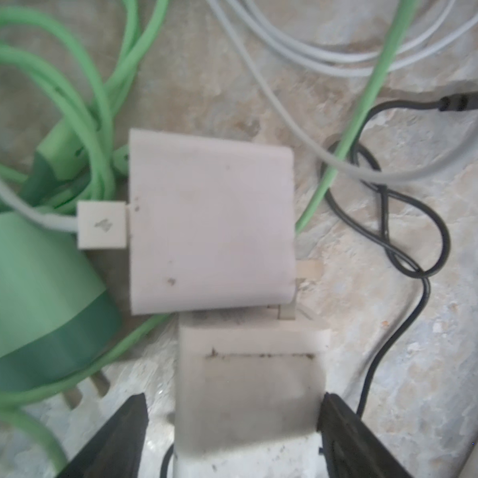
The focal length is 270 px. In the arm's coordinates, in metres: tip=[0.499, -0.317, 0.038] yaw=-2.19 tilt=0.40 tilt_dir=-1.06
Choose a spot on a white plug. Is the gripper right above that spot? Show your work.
White plug: pixel (250, 393)
Where the gripper would land: (232, 401)
Offset right in the picture ≈ 0.002 m
Offset up in the picture ≈ 0.013 m
Picture right, in the arm's axes = (cos(yaw), sin(yaw)) = (cos(-2.19), sin(-2.19)) = (-0.580, -0.814)
Picture up, in the arm's axes = (-sin(yaw), cos(yaw)) = (0.814, -0.580)
Move = offset right × picture right + offset up × picture up = 0.002 × (-0.580, -0.814) + 0.013 × (0.814, -0.580) = (0.009, -0.009) m
Goal = tip + move = (0.499, -0.317) + (0.009, -0.009) = (0.508, -0.326) m
Distance to move = √(0.009² + (-0.009)²) = 0.013 m
Lined up (within 0.02 m)? 0.013 < 0.02, so yes
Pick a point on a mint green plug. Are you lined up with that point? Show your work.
Mint green plug: pixel (5, 290)
Where the gripper would land: (232, 401)
Offset right in the picture ≈ -0.063 m
Offset up in the picture ≈ 0.044 m
Picture right, in the arm's axes = (cos(yaw), sin(yaw)) = (cos(-2.19), sin(-2.19)) = (-0.580, -0.814)
Picture up, in the arm's axes = (-sin(yaw), cos(yaw)) = (0.814, -0.580)
Move = offset right × picture right + offset up × picture up = -0.063 × (-0.580, -0.814) + 0.044 × (0.814, -0.580) = (0.072, 0.026) m
Goal = tip + move = (0.499, -0.317) + (0.072, 0.026) = (0.571, -0.291) m
Distance to move = √(0.072² + 0.026²) = 0.077 m
Lined up (within 0.02 m)? 0.077 ≥ 0.02, so no
